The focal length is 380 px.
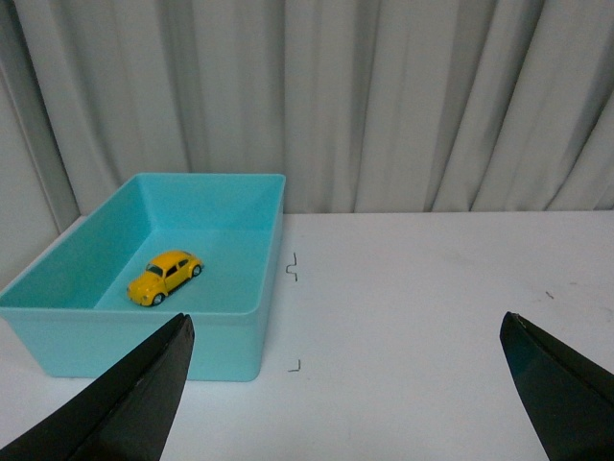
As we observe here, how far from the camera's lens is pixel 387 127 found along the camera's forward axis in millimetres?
580

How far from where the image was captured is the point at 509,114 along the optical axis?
1.901 feet

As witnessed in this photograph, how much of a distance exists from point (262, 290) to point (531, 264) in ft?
1.457

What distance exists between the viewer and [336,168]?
24.19 inches

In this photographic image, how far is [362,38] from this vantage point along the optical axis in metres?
0.519

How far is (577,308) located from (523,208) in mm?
229

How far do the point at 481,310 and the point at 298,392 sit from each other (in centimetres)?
26.1

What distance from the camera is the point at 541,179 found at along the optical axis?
2.079ft

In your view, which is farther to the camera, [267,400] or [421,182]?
[421,182]

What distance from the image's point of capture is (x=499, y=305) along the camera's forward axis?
493mm

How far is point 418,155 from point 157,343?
58.4 centimetres

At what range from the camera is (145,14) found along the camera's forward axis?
1.585 ft

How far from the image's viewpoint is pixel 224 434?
33.8 cm

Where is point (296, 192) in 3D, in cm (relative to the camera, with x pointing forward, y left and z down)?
(63.5, 1.6, -7.2)

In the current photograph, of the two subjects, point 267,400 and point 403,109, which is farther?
point 403,109

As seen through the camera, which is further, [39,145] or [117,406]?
[39,145]

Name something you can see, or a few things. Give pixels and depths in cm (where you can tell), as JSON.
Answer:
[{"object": "yellow beetle toy", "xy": [164, 275], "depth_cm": 47.1}, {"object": "teal box", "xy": [222, 340]}]

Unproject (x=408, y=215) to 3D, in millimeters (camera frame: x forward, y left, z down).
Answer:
(698, -185, -37)
